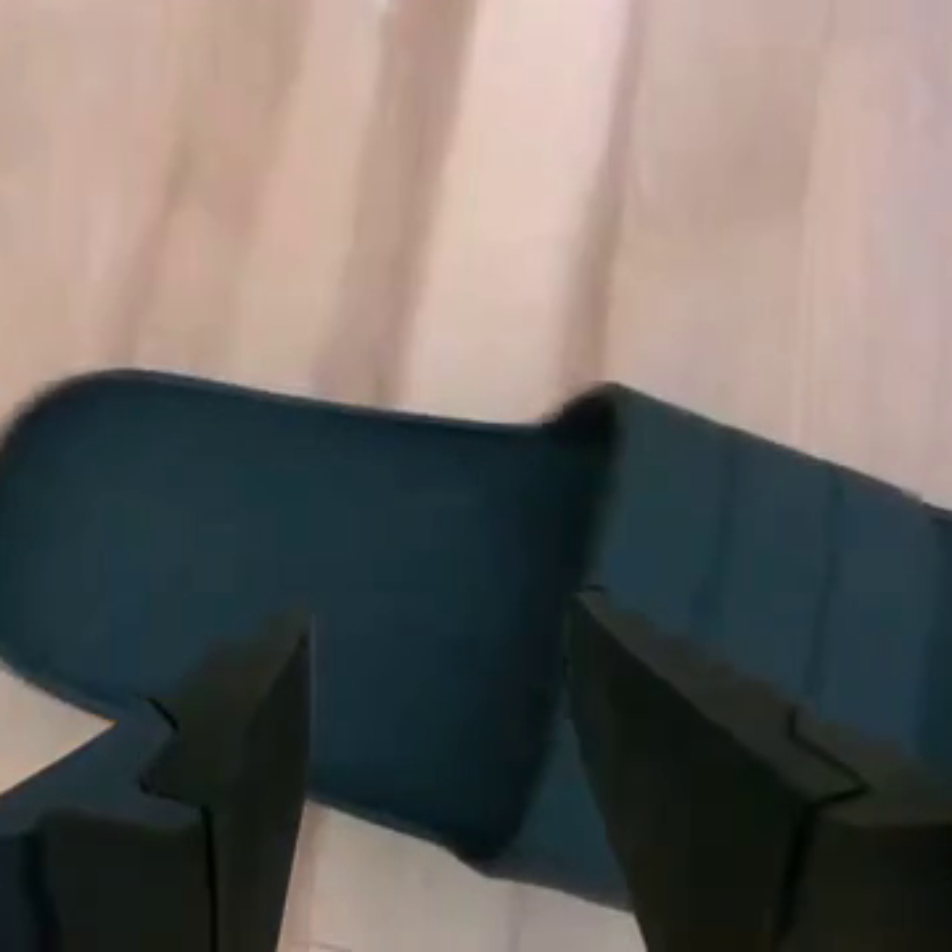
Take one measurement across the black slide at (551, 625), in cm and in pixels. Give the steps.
Real size ~ 9.2 cm
Endpoints: (466, 860), (637, 393)
Apparent size = sqrt((637 - 466)**2 + (860 - 393)**2) = 497 px
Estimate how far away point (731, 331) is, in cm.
21.3
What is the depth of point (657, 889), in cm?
8.0
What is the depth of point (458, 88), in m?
0.23
